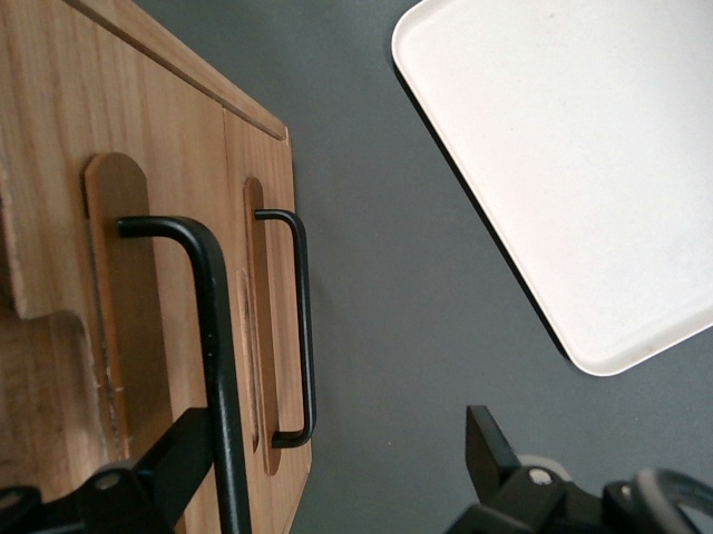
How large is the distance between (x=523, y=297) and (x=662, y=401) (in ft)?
0.56

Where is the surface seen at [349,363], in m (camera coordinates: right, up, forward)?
(-0.013, -0.097, 0.432)

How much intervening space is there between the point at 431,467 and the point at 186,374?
1.106 feet

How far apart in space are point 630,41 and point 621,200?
13.7 cm

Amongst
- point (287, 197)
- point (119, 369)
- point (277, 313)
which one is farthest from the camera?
point (287, 197)

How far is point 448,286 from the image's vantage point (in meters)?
0.41

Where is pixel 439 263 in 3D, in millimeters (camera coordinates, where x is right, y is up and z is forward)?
(74, 4, 410)

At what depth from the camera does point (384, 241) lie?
1.350ft

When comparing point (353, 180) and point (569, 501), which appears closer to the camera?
point (569, 501)

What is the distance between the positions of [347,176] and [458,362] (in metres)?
0.21

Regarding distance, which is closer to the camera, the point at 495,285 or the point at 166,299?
the point at 166,299

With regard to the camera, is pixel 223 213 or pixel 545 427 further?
pixel 545 427

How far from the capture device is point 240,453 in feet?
0.50

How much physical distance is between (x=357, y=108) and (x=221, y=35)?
0.14m

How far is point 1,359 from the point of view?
0.10 meters

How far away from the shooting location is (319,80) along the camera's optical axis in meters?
0.40

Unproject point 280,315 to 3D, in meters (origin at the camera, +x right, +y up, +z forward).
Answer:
(-0.064, -0.038, 0.336)

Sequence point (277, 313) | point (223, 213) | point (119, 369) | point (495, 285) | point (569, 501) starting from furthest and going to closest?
point (495, 285)
point (277, 313)
point (223, 213)
point (119, 369)
point (569, 501)

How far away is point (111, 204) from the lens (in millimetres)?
138

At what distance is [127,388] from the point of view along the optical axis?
14.1cm

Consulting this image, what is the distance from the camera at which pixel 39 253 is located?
113mm

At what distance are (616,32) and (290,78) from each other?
0.951ft

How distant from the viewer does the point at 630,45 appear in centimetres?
36.8
